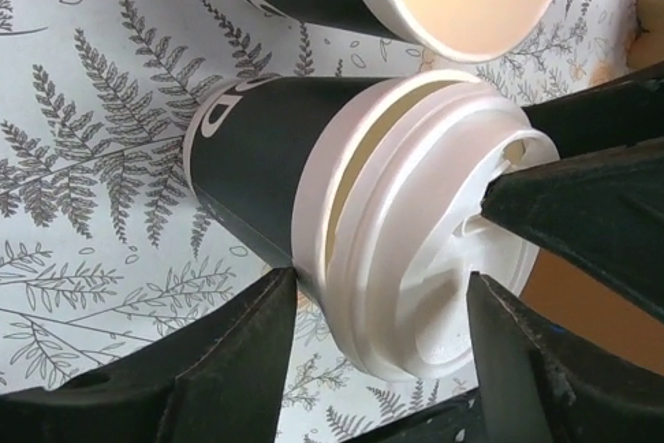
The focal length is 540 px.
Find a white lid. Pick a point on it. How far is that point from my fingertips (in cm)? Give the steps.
Where the fingertips would meet: pixel (382, 283), depth ≈ 14.9 cm
White lid: pixel (411, 239), depth ≈ 12.9 cm
Ahead = object depth − fingertip depth = 12.9 − 14.9 = -2.0 cm
Right of the fingertips ≈ 0.7 cm
Down from the fingertips ≈ -1.3 cm
Total distance = √(ahead² + right² + down²) = √((-2.0)² + 0.7² + (-1.3)²) = 2.5 cm
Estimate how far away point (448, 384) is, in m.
0.385
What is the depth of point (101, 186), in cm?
19.6
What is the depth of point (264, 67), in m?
0.226
